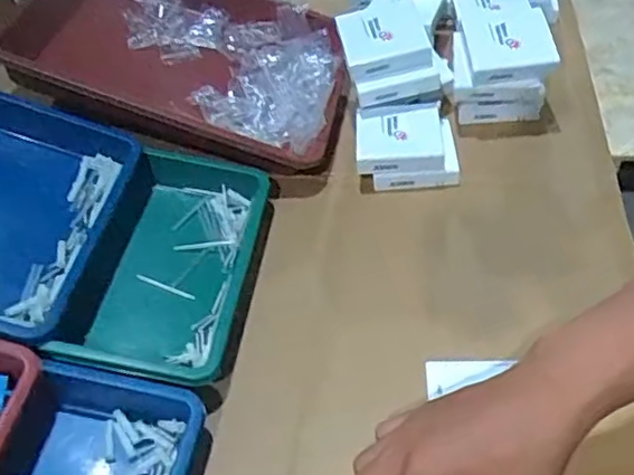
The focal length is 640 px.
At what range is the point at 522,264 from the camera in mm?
564

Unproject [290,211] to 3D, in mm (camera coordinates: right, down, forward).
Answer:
(-26, -25, 620)

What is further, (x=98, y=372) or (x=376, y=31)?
(x=376, y=31)

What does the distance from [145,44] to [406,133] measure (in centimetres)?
31.2

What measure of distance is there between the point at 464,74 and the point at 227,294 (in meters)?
0.33

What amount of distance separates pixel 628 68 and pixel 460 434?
1.67 metres

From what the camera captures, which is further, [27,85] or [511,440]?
[27,85]

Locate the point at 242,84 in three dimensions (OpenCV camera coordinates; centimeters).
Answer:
(-8.4, -17.1, 71.1)

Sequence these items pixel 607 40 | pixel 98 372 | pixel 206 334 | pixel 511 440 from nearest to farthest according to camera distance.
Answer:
pixel 511 440 → pixel 98 372 → pixel 206 334 → pixel 607 40

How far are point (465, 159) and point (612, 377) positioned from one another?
0.34m

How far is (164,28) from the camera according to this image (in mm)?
729

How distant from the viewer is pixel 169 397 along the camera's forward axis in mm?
480

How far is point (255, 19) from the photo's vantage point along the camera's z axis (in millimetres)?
779

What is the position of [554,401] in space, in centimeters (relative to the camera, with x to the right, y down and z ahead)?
(13.0, 9.0, 35.7)

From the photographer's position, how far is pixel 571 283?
0.54 metres

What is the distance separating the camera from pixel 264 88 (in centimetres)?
71.3

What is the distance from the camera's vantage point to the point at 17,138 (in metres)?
0.61

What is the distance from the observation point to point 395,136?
642 millimetres

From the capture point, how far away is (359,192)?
0.65 metres

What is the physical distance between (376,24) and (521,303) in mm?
321

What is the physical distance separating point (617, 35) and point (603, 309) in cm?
174.0

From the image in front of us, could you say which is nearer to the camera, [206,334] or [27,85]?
[206,334]

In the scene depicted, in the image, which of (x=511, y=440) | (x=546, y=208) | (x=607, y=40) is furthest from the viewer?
(x=607, y=40)
